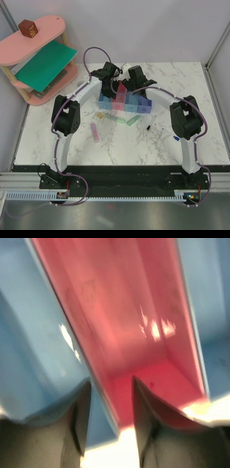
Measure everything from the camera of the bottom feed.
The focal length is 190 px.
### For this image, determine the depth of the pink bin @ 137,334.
about 0.193m

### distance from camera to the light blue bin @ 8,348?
about 0.166m

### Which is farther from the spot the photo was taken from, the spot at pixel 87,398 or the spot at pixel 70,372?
the spot at pixel 70,372

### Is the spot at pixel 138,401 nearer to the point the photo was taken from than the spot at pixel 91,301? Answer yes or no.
yes

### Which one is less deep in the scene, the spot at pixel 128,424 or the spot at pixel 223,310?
the spot at pixel 128,424

